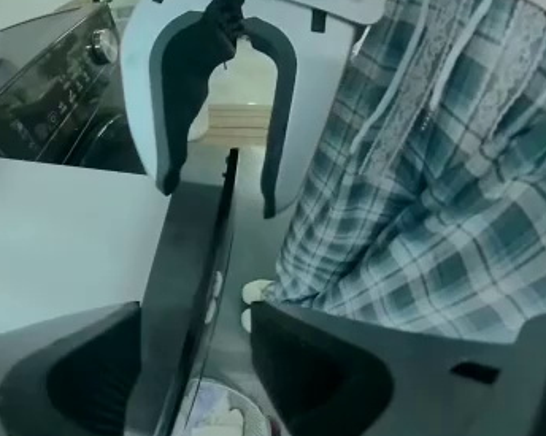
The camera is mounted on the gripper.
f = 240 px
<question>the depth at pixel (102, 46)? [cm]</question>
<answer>27.1 cm</answer>
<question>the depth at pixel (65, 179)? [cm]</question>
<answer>12.6 cm</answer>
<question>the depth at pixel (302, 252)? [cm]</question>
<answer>55.8 cm</answer>
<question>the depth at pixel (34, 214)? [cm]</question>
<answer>11.1 cm</answer>
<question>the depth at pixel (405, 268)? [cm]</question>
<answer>31.8 cm</answer>
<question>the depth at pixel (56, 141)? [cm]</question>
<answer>22.3 cm</answer>
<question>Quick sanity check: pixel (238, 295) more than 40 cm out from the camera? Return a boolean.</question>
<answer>true</answer>
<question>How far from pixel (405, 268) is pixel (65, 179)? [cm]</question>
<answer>38.4 cm</answer>
